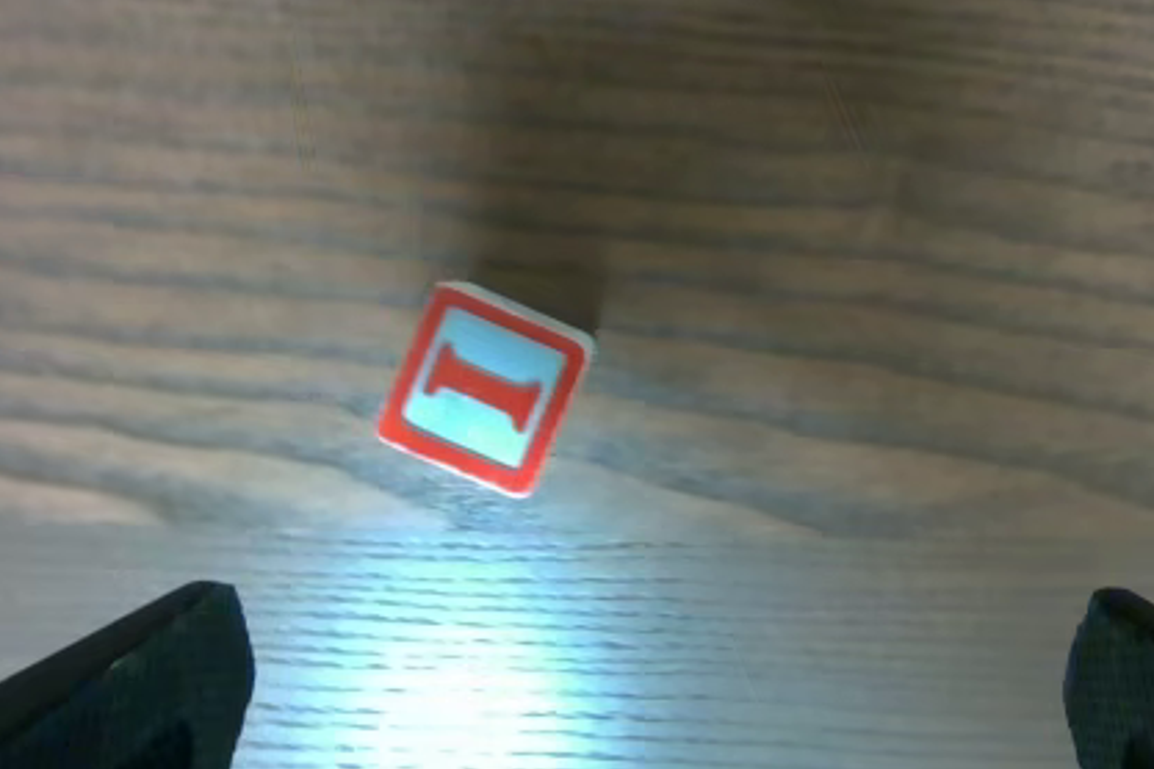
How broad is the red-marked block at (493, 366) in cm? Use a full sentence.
From the image, the width of the red-marked block at (493, 366) is estimated at 3 centimetres.
